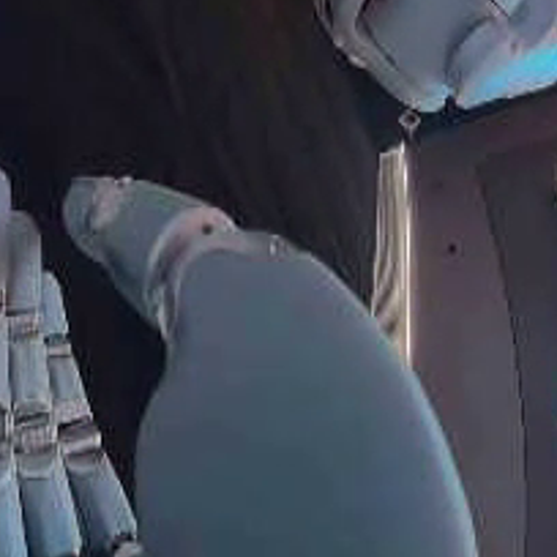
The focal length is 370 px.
sensor-to-spot at pixel (x=460, y=312) distance (cm)	99.0
far object the spot at pixel (x=405, y=214) vs the spot at pixel (x=39, y=15)	spot at pixel (x=405, y=214)
range the spot at pixel (x=34, y=25) to the spot at pixel (x=405, y=214) (cm)	103.8
the spot at pixel (x=28, y=25) observed depth (cm)	23.3
Euclidean the spot at pixel (x=12, y=42)–the spot at pixel (x=460, y=312) (cm)	106.2
